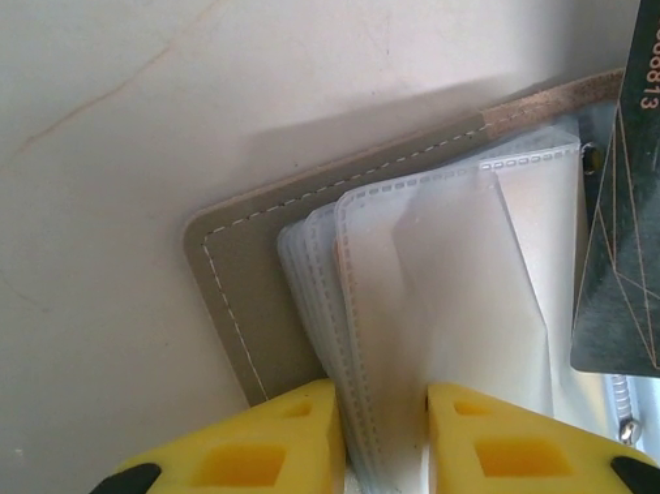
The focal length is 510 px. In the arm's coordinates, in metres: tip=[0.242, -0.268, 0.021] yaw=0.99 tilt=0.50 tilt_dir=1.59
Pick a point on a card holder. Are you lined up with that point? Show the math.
Card holder: at (239, 284)
Where the gripper would land: (384, 407)
Gap right in the picture ≈ -0.024 m
Gap up in the picture ≈ 0.025 m
Picture right, in the arm's axes = (cos(yaw), sin(yaw)) = (cos(0.99), sin(0.99)) = (0.549, 0.836)
Picture up, in the arm's axes = (-sin(yaw), cos(yaw)) = (-0.836, 0.549)
Move = gap right × picture right + gap up × picture up = -0.024 × (0.549, 0.836) + 0.025 × (-0.836, 0.549) = (-0.034, -0.006) m
Goal = tip + move = (0.242, -0.268) + (-0.034, -0.006) = (0.208, -0.274) m
Length of the move = √((-0.034)² + (-0.006)²) = 0.035 m
Lined up (within 0.02 m)? 0.035 ≥ 0.02, so no
